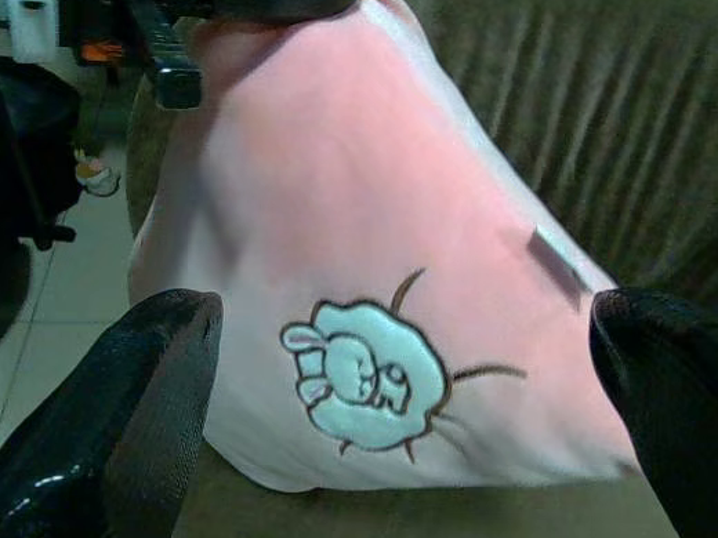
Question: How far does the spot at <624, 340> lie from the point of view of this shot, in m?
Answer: Approximately 0.091 m.

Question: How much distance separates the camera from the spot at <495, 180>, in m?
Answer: Approximately 0.232 m.

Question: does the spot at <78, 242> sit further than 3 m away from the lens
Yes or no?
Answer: No.

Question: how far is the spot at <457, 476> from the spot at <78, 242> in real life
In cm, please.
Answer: Approximately 104.7 cm.

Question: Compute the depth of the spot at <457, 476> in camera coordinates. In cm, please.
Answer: Approximately 27.2 cm.

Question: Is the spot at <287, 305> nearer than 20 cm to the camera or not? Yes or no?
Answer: No.

